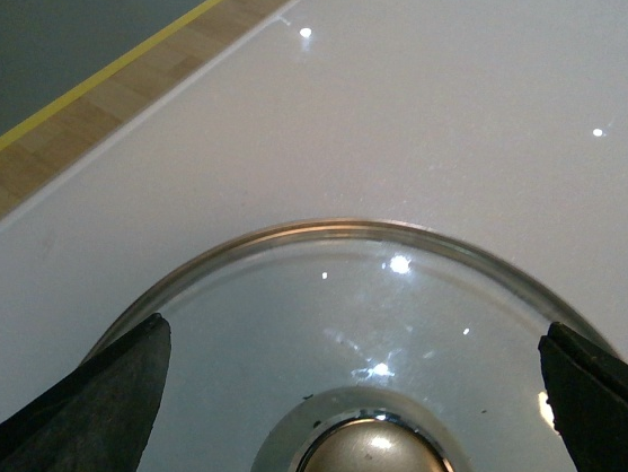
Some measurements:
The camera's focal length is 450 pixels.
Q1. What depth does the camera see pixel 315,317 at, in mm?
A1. Approximately 209mm

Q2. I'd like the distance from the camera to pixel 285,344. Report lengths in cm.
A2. Approximately 20.2cm

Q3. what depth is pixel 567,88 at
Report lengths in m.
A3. Approximately 0.313m

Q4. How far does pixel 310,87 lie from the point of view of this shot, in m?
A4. Approximately 0.314m

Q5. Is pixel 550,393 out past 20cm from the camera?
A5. Nope

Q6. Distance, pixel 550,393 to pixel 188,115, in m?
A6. Approximately 0.265m

